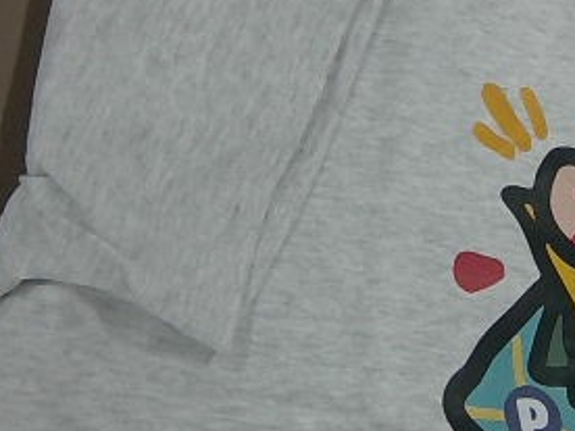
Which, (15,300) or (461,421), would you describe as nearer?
(15,300)

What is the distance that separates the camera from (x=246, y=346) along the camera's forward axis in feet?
1.118

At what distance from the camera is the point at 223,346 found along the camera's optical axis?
0.333 m

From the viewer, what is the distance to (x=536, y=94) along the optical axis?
404 millimetres

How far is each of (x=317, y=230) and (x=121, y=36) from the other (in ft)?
0.318

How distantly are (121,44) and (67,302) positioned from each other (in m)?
0.088

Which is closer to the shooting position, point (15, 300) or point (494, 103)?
point (15, 300)

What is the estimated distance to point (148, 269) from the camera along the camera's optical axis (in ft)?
1.079

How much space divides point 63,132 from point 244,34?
75 mm

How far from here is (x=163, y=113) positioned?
340 millimetres

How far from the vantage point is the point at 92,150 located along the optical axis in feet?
1.077

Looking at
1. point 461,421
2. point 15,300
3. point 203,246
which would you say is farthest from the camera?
point 461,421

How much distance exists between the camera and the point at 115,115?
334 mm

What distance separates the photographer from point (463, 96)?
389 mm

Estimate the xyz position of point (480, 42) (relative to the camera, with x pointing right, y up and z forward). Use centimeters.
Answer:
(8.0, 7.2, 39.7)

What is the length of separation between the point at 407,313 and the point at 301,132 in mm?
79

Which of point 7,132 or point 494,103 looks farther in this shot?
point 494,103

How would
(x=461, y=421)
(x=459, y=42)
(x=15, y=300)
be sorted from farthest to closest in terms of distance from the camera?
(x=459, y=42), (x=461, y=421), (x=15, y=300)

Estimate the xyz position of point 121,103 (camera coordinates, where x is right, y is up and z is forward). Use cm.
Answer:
(-5.6, 3.8, 33.5)

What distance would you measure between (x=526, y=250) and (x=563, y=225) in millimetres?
23

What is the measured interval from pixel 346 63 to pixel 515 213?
9.4 cm

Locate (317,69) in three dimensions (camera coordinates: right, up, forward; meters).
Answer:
(0.011, 0.055, 0.365)

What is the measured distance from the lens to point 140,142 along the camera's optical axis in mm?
336
